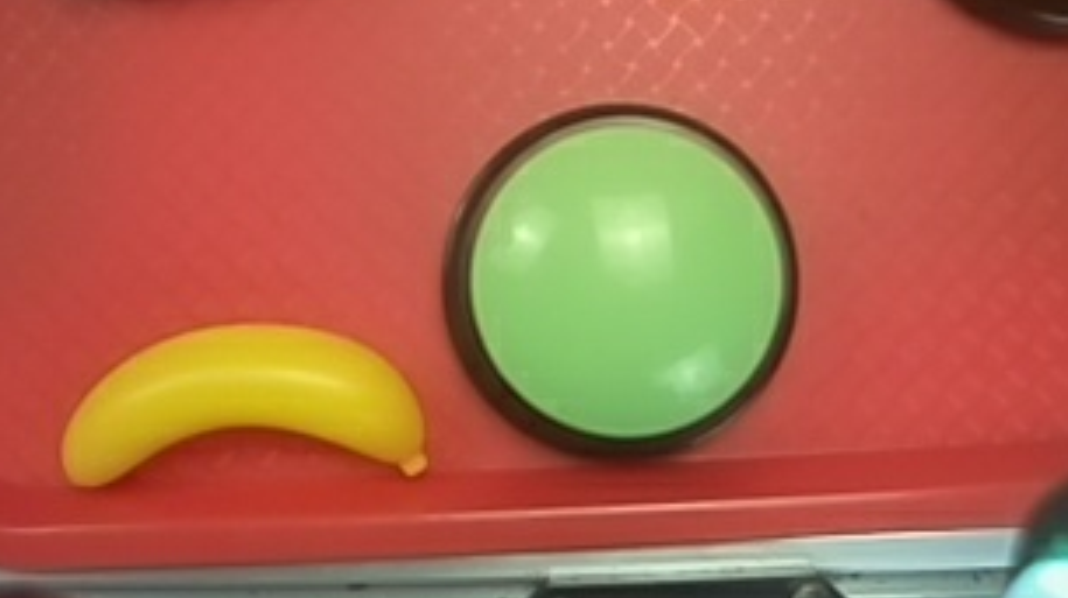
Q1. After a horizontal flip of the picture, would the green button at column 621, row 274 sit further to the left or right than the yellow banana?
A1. left

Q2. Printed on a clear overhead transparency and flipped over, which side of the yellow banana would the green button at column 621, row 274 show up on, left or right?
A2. left

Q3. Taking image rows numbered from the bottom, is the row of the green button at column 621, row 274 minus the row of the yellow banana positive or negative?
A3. positive

